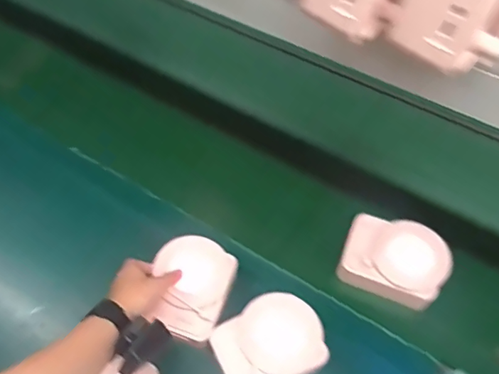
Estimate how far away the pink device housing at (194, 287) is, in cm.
66.8
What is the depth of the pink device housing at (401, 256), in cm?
69.9
